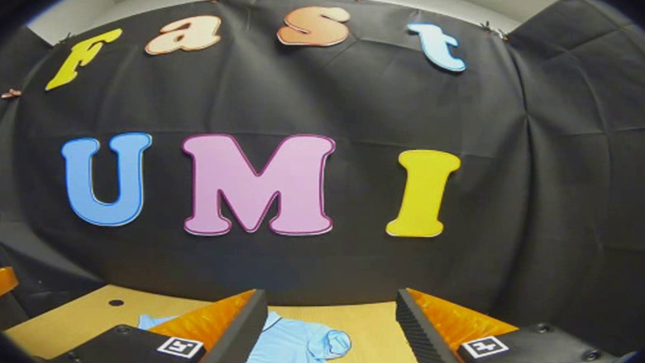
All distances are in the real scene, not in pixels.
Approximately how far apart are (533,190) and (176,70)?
99.9 centimetres

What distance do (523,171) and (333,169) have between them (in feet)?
1.79

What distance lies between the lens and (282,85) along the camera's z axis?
0.57 meters

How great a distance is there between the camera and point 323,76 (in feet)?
1.89

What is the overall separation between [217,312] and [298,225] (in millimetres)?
471

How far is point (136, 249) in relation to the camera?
0.55 meters

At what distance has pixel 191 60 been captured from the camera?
21.21 inches

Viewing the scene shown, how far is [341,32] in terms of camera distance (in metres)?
0.58

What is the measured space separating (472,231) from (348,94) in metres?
0.50

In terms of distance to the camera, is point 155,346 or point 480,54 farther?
point 480,54

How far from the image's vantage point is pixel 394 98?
596 mm

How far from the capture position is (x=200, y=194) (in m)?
0.55

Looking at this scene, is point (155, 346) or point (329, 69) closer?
point (155, 346)

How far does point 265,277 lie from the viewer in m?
0.58

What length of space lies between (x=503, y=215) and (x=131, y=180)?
37.83 inches

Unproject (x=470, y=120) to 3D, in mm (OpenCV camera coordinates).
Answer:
(381, -190, 621)

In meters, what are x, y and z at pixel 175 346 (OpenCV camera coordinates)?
(-0.052, 0.063, 0.067)

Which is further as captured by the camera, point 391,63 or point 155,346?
point 391,63

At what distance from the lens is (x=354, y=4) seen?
592mm

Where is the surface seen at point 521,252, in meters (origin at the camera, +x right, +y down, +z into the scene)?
(0.589, 0.218, 0.620)

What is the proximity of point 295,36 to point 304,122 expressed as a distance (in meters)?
0.25
